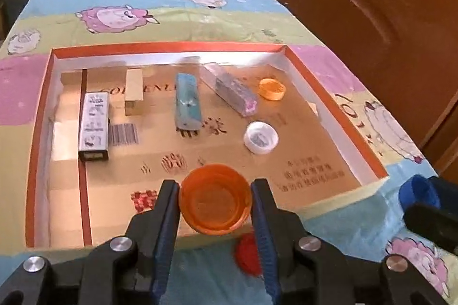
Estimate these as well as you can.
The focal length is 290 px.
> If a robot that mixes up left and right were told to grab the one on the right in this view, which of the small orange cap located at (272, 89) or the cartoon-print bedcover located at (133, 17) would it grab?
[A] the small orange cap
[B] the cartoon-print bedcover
[B] the cartoon-print bedcover
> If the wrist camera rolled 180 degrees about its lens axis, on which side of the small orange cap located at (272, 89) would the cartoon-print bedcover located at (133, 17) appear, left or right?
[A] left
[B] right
[B] right
